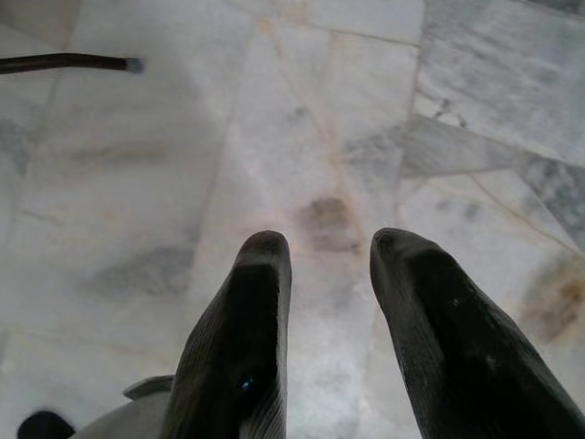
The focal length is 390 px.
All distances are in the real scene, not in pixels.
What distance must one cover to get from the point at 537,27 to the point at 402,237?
3.083 ft

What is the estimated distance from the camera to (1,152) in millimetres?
686

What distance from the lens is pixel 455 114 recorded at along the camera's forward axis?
2.382 ft

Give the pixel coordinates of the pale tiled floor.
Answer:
[174,133]

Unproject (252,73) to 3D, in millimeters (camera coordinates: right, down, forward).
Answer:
(-75, -274, 721)

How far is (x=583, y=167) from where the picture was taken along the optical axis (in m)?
0.726

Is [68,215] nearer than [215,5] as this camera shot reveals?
Yes

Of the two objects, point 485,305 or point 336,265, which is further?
point 336,265

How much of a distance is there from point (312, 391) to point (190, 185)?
40.9 centimetres

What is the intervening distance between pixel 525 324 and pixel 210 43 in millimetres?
773

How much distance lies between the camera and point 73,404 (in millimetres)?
620

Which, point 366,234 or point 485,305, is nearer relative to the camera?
point 485,305

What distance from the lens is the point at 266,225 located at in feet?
2.224

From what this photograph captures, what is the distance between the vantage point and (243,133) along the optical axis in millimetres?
703

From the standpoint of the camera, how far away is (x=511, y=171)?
28.16 inches

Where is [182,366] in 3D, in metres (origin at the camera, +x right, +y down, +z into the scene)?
(-0.018, 0.023, 0.062)

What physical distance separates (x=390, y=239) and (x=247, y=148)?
631mm

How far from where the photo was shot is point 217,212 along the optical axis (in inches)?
26.73
